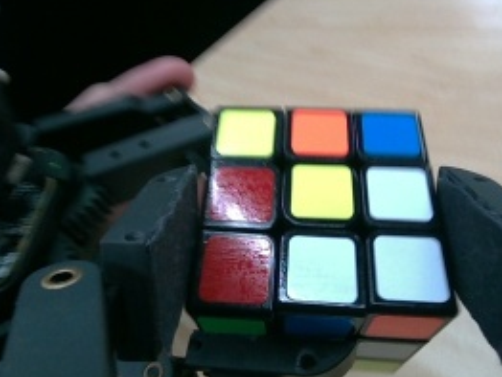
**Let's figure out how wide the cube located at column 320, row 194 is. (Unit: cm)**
5.2 cm or so.

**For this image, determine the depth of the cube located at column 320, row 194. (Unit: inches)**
Looks like 3.7 in.

